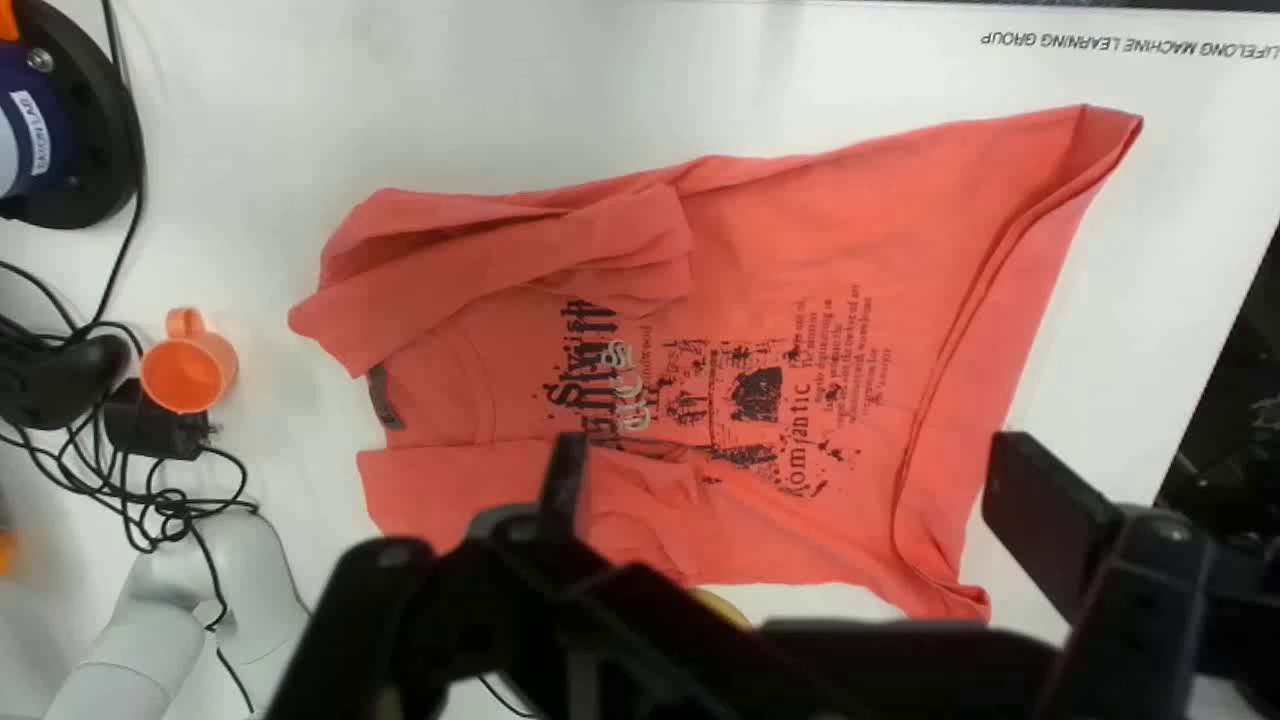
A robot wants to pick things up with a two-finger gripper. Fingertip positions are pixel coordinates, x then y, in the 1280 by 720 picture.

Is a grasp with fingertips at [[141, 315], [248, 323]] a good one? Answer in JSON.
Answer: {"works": false, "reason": "slips"}

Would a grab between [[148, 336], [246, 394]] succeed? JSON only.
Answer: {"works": true}

